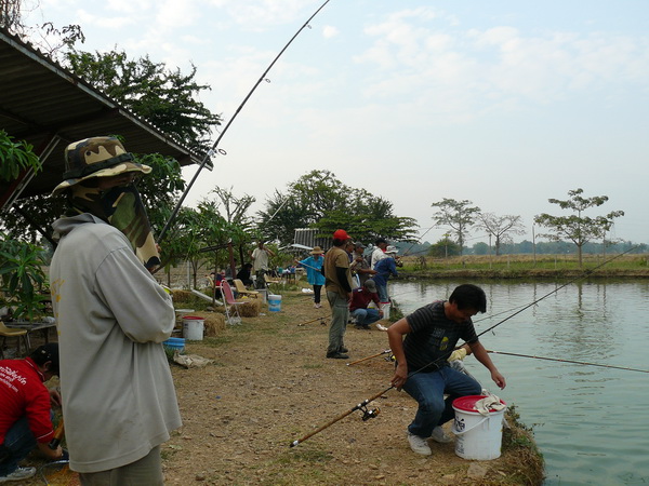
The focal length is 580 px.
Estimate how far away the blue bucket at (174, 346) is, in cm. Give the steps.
Edges: (163, 344), (185, 344)
True size ≈ 27.4 cm
Apparent size = 185 - 163 = 22 px
Distance from the camera = focal length · true size / apparent size = 580 · 27.4 / 22 = 722.4 cm
